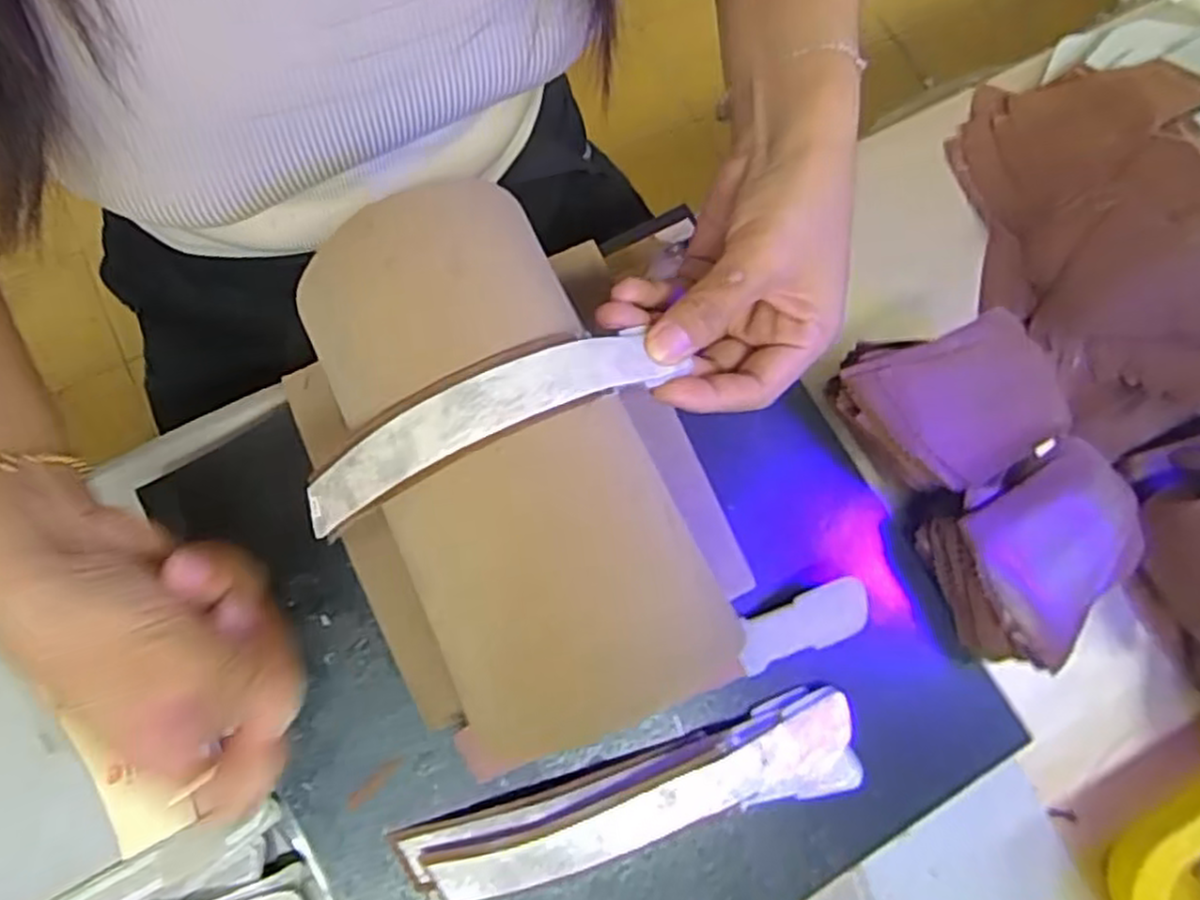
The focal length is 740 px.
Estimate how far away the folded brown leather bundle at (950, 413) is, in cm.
35.4
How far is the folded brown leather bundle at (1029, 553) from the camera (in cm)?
34.3
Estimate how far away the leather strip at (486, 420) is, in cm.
25.5
